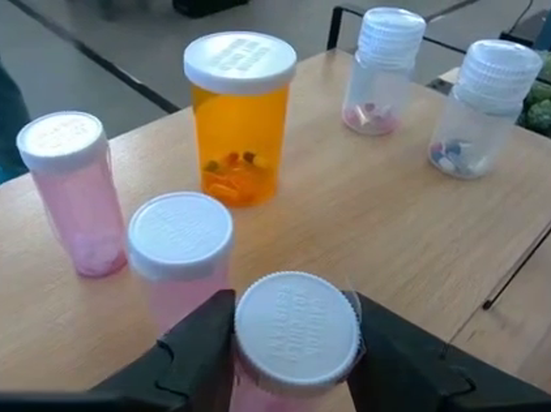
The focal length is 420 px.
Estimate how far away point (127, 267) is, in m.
0.177
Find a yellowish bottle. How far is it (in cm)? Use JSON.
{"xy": [240, 64], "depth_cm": 16.3}
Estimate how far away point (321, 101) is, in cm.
27.5
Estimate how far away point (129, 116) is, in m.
2.053
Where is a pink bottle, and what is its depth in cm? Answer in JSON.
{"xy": [63, 142], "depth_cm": 13.4}
